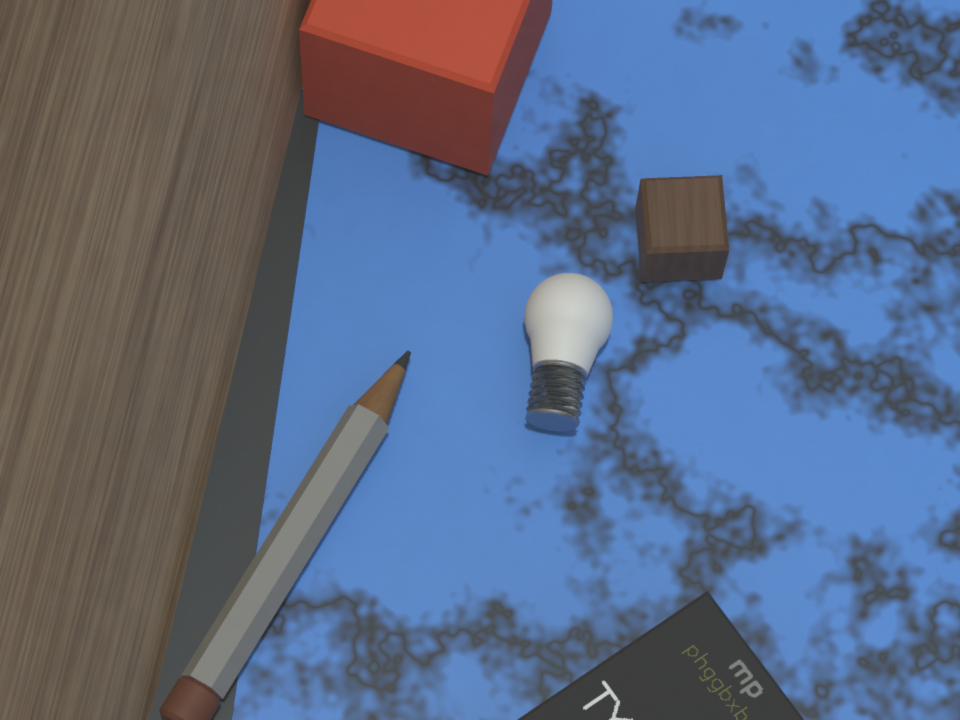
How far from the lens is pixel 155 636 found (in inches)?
24.22

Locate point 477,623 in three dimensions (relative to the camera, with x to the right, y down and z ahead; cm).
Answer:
(-0.1, 5.6, 64.1)

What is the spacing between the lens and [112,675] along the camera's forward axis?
22.29 inches

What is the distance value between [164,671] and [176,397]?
0.079 meters

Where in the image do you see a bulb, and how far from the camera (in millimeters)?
(564, 346), 647 millimeters

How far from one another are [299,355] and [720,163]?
10.5 cm

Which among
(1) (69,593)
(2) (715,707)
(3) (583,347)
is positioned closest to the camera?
(1) (69,593)

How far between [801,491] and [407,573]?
0.087m

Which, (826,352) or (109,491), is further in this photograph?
(826,352)

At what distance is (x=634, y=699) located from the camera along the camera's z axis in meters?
0.607

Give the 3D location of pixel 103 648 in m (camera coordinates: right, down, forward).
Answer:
(-0.068, 0.052, 0.549)

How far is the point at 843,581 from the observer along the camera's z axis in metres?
0.647

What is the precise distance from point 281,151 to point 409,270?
1.52 inches

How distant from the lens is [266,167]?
25.56 inches

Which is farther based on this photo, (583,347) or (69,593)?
(583,347)

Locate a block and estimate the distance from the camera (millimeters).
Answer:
(681, 228), 656 millimeters

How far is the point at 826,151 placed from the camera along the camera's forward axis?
2.241ft

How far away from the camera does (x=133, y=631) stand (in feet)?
1.911

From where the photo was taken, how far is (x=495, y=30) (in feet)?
2.105
